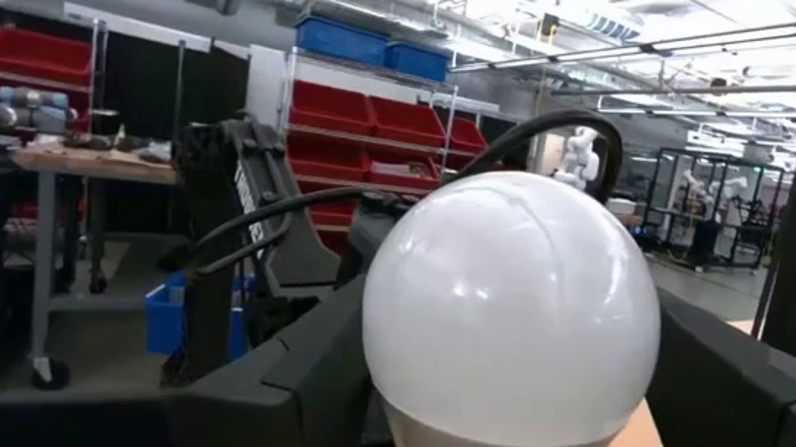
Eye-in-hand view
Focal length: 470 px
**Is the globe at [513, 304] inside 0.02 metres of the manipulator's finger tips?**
No

